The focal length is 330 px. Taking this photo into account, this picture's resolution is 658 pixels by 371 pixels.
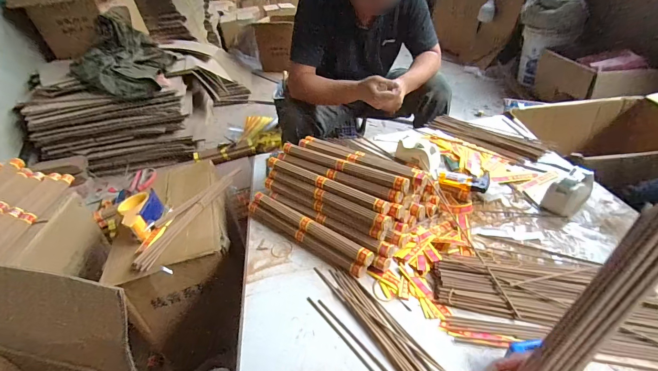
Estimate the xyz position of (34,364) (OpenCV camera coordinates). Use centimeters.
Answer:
(-57.4, 34.8, 64.5)

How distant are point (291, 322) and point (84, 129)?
5.356 ft

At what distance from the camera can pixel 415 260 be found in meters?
0.609

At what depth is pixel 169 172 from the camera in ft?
3.333

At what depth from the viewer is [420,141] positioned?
2.775ft

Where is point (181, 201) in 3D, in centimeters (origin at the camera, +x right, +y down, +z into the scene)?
(-40.3, 4.2, 90.6)

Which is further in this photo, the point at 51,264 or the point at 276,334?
the point at 51,264

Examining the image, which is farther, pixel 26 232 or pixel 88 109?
pixel 88 109

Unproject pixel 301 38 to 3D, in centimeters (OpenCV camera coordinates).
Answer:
(-9.1, -47.9, 108.0)

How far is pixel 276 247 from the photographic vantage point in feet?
2.235

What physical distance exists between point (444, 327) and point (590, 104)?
101.5 centimetres

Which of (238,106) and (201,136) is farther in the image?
(238,106)

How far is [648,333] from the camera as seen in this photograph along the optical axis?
0.463 meters

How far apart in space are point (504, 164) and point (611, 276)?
26.16 inches

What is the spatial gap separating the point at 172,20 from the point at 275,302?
2.095 meters

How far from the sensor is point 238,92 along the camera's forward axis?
2.454m

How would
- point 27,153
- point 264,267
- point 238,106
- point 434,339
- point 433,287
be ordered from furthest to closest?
point 238,106
point 27,153
point 264,267
point 433,287
point 434,339

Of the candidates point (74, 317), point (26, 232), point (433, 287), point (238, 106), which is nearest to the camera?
point (433, 287)

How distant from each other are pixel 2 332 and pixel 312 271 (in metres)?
0.565

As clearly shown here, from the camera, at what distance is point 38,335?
0.648 meters

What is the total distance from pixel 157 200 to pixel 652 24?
2.299 metres

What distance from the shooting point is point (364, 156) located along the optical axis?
2.415 feet

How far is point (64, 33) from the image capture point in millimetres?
1840
